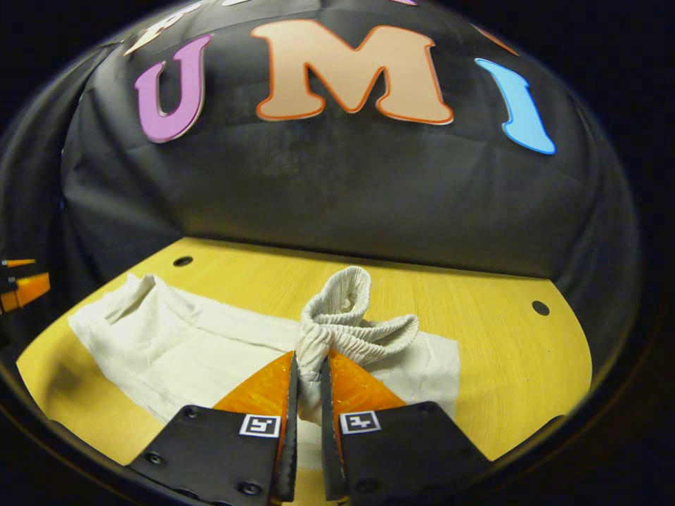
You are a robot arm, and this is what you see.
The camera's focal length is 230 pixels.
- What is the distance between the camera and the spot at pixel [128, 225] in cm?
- 57.4 centimeters.
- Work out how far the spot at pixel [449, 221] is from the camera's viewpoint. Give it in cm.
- 47.4 centimeters.
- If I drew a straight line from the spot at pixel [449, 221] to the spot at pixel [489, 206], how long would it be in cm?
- 11.6 centimeters.
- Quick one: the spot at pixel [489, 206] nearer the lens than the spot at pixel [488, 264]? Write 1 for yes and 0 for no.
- 1
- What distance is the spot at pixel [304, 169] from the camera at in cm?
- 45.8 centimeters.
